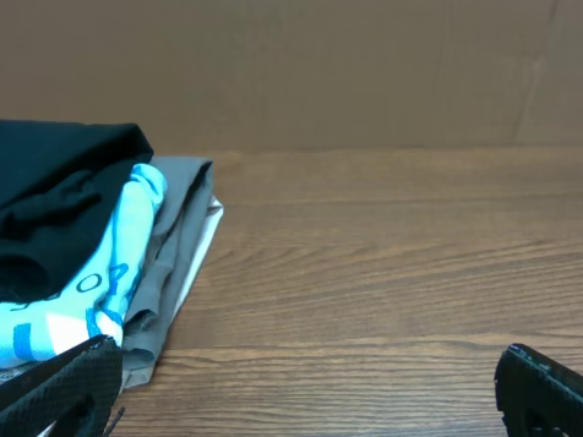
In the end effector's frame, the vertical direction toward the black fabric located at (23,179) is down.
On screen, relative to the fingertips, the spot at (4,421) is lower.
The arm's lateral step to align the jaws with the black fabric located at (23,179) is 19.8 cm left.
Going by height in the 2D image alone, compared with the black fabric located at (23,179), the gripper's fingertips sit lower.
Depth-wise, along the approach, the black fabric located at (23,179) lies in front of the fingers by 18.3 cm.
